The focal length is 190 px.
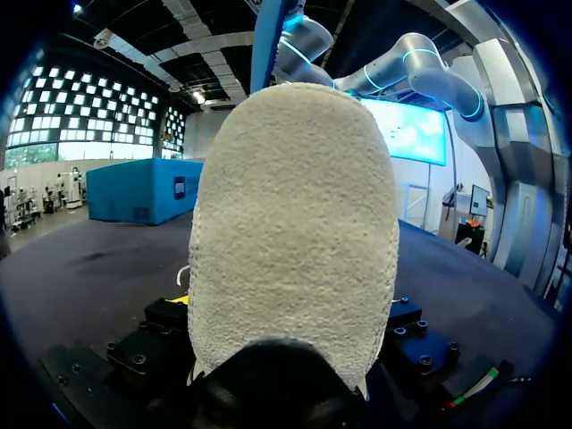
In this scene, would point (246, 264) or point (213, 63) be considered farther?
point (213, 63)

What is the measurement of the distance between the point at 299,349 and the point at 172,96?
7111 mm

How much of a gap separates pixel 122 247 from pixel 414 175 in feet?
11.841

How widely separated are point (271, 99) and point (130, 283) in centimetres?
20.1

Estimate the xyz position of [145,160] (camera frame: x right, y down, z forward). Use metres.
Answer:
(-0.282, -0.118, 0.294)

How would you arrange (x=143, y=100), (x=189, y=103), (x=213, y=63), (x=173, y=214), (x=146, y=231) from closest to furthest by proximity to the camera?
(x=146, y=231) < (x=173, y=214) < (x=213, y=63) < (x=143, y=100) < (x=189, y=103)

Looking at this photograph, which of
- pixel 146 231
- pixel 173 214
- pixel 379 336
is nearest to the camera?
pixel 379 336

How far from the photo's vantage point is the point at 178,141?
17.405ft

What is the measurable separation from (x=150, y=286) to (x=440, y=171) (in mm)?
3633

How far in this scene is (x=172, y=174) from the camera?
37.8 cm

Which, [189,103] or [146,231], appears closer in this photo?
[146,231]

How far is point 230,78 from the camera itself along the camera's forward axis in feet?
13.303

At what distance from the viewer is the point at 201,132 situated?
548.6 centimetres

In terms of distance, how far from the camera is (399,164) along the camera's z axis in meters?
2.860

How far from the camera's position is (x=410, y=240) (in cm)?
31.9

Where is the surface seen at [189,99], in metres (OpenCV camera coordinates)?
(-3.249, -4.095, 4.960)

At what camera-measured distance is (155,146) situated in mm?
4536

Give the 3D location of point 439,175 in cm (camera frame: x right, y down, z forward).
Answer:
(262.0, -73.1, 234.7)

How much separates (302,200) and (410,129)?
7.167 feet

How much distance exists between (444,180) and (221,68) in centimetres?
547.7

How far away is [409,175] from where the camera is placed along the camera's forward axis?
274.6cm

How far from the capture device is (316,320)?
0.142 ft

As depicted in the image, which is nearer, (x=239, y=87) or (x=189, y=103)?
(x=239, y=87)
